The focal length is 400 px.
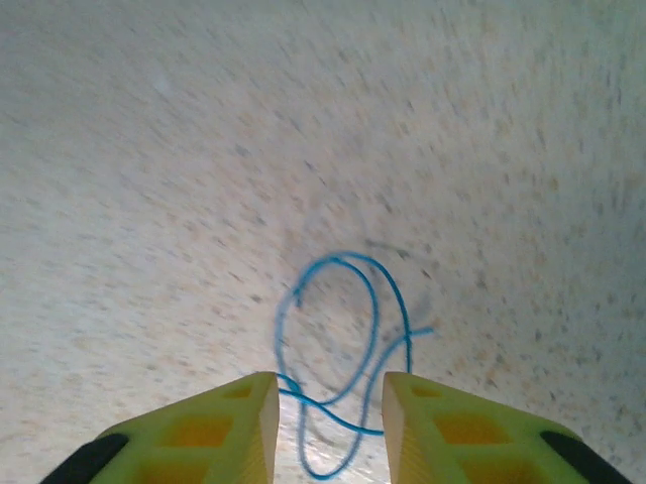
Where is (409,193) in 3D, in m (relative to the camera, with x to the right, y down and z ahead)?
(0.035, -0.022, 0.165)

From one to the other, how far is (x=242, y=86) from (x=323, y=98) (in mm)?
47

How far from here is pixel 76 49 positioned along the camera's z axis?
0.841ft

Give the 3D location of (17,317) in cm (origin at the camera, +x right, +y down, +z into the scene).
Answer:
(-18.9, 4.4, 24.1)

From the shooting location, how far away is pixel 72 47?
0.258 m

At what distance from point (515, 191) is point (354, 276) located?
2.81 inches

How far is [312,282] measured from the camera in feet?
0.574

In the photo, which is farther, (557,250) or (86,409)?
(86,409)

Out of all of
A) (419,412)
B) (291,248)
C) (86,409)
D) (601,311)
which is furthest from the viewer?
(86,409)

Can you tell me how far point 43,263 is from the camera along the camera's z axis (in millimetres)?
239

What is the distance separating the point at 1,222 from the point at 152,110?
0.448 feet

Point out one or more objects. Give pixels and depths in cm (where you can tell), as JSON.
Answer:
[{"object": "blue cable", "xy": [344, 338]}, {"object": "table", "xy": [150, 151], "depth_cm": 22.0}]

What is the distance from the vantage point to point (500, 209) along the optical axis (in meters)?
0.152

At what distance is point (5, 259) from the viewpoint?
25.2 centimetres

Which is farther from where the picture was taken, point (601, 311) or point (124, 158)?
point (124, 158)

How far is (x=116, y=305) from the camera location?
213 millimetres

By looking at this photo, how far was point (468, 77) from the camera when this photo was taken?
0.534ft

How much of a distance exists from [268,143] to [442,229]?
93 millimetres
